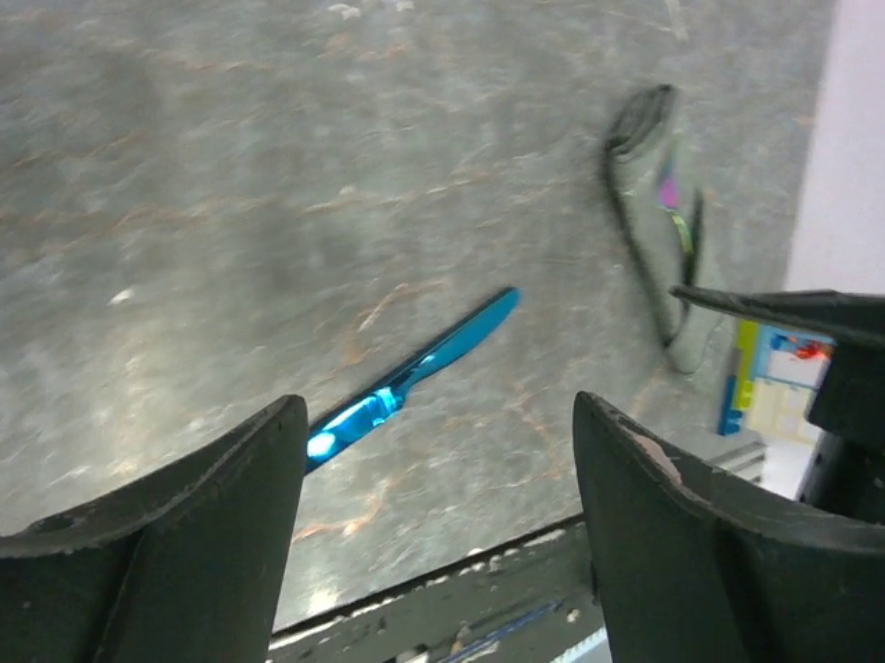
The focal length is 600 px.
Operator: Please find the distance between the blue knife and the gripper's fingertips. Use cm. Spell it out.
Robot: fifteen centimetres
